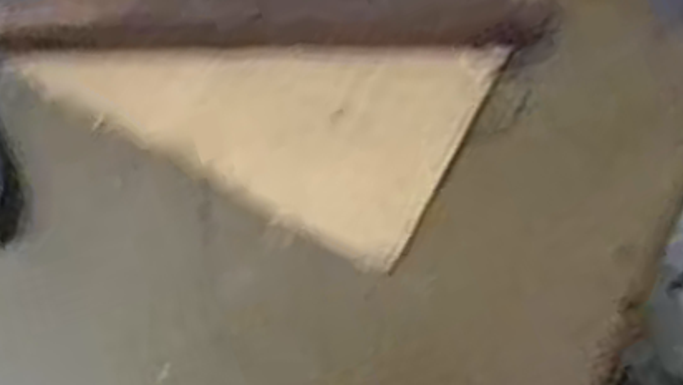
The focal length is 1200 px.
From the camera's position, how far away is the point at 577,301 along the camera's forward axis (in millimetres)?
336

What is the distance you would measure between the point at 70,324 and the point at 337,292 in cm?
7.1

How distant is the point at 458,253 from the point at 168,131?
3.41 inches

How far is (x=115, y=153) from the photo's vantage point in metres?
0.326

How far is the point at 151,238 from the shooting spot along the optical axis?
32.0cm

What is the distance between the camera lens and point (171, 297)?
0.315 metres

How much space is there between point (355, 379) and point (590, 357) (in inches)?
2.47

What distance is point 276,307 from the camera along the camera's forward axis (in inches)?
12.59

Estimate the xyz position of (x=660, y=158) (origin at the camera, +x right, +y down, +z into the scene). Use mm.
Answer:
(91, -10, 361)

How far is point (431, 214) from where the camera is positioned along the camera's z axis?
13.40 inches

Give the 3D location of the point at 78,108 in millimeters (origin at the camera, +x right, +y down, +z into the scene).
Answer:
(-73, -23, 326)

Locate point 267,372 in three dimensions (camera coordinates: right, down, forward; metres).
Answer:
(-0.019, 0.046, 0.312)

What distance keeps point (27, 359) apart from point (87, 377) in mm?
16

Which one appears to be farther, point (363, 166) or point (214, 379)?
point (363, 166)

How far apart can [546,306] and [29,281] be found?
138mm

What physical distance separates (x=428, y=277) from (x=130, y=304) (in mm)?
81

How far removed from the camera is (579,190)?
0.354 meters

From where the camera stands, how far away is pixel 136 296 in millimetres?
313

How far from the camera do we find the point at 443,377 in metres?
0.321
